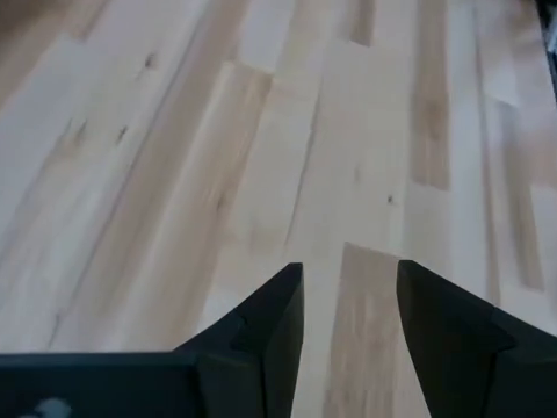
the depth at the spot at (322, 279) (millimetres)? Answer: 269 millimetres.
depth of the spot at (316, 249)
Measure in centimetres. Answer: 27.9 centimetres.
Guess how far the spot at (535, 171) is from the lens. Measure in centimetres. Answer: 35.5 centimetres.
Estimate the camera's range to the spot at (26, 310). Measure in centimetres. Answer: 23.2 centimetres.
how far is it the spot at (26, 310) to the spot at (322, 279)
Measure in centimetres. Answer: 18.2 centimetres.
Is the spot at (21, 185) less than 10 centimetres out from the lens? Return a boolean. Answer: False
